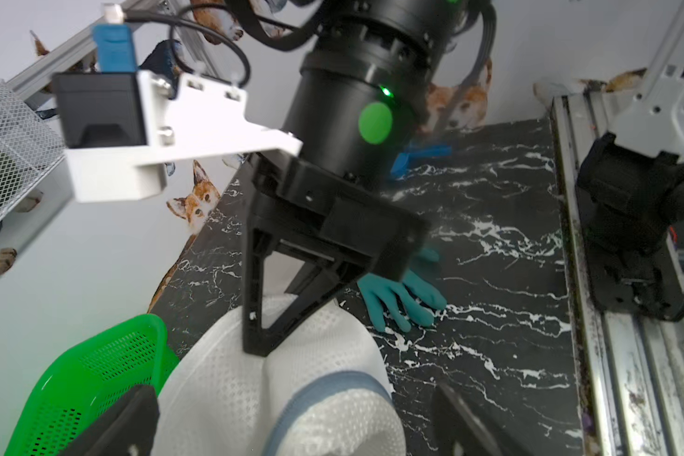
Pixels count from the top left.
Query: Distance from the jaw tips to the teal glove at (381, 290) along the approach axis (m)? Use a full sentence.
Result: The along-axis distance from the fingertips to the teal glove at (381, 290) works out to 0.314 meters.
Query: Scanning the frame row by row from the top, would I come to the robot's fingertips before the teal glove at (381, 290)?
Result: No.
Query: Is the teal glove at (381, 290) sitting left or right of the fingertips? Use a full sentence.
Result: For alignment with the teal glove at (381, 290), the direction of travel is right.
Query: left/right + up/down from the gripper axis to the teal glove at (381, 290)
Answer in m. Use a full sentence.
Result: To center the teal glove at (381, 290) on the tool axis, the gripper moves 0.129 meters right and 0.206 meters down.
